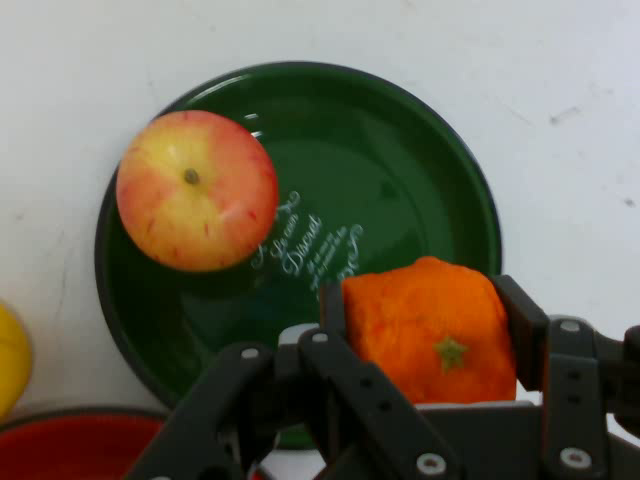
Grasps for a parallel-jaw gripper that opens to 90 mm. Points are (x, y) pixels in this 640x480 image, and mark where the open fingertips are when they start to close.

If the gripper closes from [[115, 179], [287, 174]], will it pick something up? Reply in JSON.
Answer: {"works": true}

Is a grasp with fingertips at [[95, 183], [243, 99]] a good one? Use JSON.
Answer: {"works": false, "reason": "slips"}

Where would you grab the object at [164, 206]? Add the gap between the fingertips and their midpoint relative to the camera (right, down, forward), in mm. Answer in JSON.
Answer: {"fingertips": [[122, 237], [278, 160]], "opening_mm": 90, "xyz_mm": [-62, -22, 319]}

